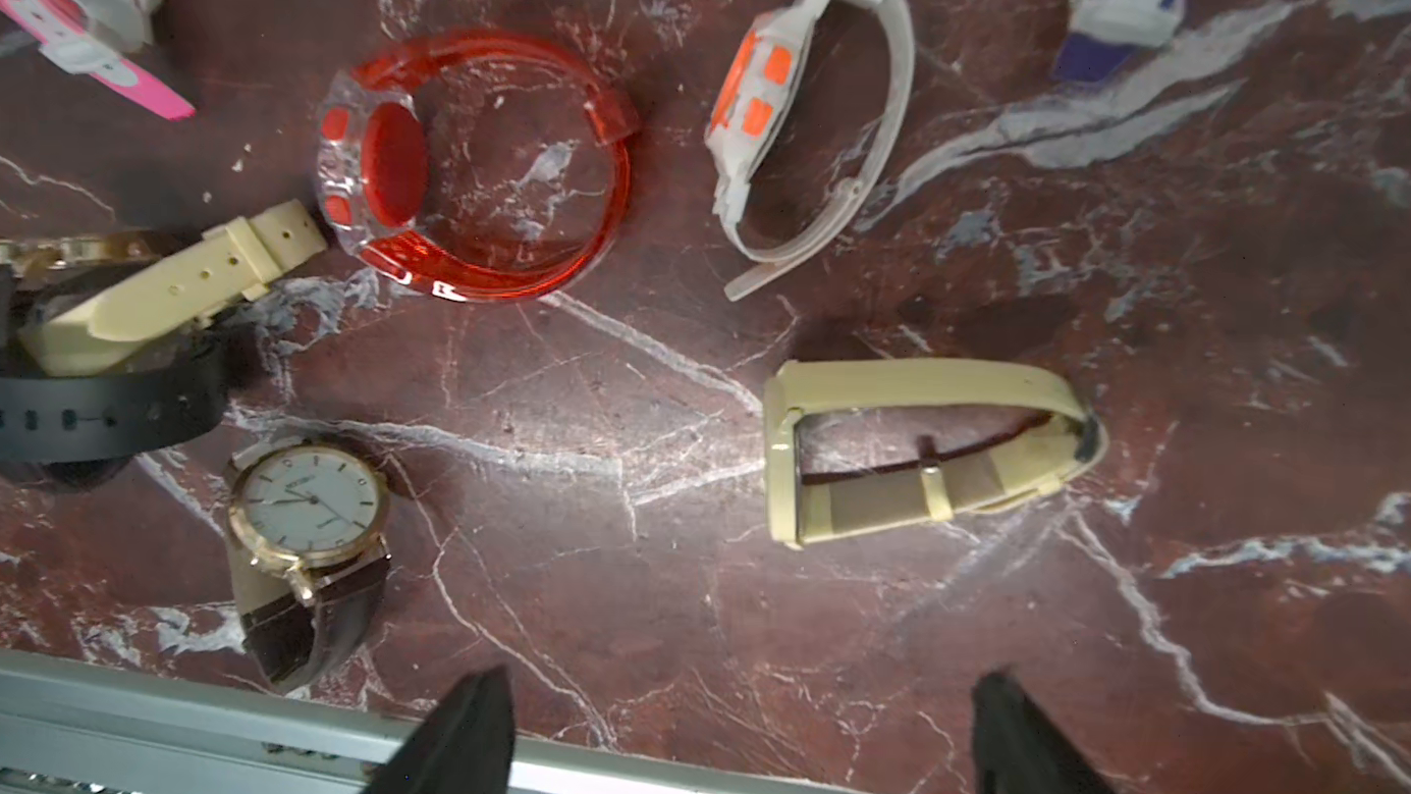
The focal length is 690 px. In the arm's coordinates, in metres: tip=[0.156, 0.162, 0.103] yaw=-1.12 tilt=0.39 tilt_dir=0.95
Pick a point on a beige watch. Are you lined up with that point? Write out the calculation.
Beige watch: at (1022, 468)
Going straight down, the gripper lands at: (788, 516)
Offset right in the picture ~ 0.054 m
Offset up in the picture ~ 0.008 m
Picture right, in the arm's axes = (cos(yaw), sin(yaw)) = (cos(-1.12), sin(-1.12)) = (0.436, -0.900)
Picture up, in the arm's axes = (-sin(yaw), cos(yaw)) = (0.900, 0.436)
Move = offset right * picture right + offset up * picture up = 0.054 * (0.436, -0.900) + 0.008 * (0.900, 0.436) = (0.031, -0.045) m
Goal = tip + move = (0.156, 0.162) + (0.031, -0.045) = (0.187, 0.117) m
Distance to move = sqrt(0.031**2 + (-0.045)**2) = 0.055 m
Lined up (within 0.02 m)? 0.055 >= 0.02, so no
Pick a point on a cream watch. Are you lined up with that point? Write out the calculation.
Cream watch: at (309, 493)
Going straight down, the gripper lands at: (788, 516)
Offset right in the picture ~ -0.139 m
Offset up in the picture ~ -0.009 m, after correcting for the viewing angle (in raw pixels, the point is above the landing spot)
Picture right, in the arm's axes = (cos(yaw), sin(yaw)) = (cos(-1.12), sin(-1.12)) = (0.436, -0.900)
Picture up, in the arm's axes = (-sin(yaw), cos(yaw)) = (0.900, 0.436)
Move = offset right * picture right + offset up * picture up = -0.139 * (0.436, -0.900) + (-0.009) * (0.900, 0.436) = (-0.069, 0.121) m
Goal = tip + move = (0.156, 0.162) + (-0.069, 0.121) = (0.087, 0.283) m
Distance to move = sqrt((-0.069)**2 + 0.121**2) = 0.139 m
Lined up (within 0.02 m)? 0.139 >= 0.02, so no
